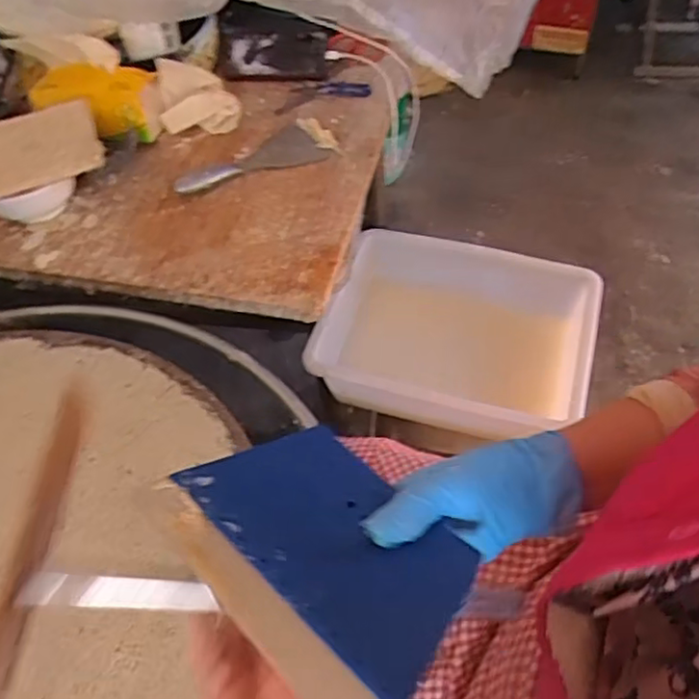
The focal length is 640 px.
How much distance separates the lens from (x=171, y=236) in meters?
0.81

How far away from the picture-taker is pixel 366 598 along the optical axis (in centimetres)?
32.8

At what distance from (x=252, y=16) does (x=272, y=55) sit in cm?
6.1

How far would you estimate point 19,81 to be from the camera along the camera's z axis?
3.507ft

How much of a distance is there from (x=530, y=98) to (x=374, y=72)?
964 mm

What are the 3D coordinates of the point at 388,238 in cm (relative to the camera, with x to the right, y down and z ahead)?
(6.0, -16.6, 96.3)

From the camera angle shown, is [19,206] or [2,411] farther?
[19,206]

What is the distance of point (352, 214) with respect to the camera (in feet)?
2.66

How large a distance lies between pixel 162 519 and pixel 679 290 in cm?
135.1

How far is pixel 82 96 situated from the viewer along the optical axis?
880 millimetres

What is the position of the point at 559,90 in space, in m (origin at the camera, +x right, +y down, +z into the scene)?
(0.594, -0.726, 1.790)

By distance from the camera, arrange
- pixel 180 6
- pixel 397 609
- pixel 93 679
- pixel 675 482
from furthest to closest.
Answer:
pixel 180 6 → pixel 93 679 → pixel 397 609 → pixel 675 482

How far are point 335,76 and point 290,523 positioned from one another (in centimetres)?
81.2

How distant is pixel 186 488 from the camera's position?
0.38 meters

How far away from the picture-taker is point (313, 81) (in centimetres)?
98.4

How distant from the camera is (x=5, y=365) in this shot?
2.216 feet

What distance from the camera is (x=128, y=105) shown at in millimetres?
889

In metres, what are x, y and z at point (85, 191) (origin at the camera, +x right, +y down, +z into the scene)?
(-0.347, -0.208, 0.871)

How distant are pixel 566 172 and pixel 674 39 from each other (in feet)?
2.02

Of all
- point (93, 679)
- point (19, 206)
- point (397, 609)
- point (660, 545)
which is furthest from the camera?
point (19, 206)

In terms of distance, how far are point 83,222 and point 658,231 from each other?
1253 mm

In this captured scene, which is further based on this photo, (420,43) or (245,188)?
(420,43)

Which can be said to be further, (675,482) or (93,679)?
(93,679)
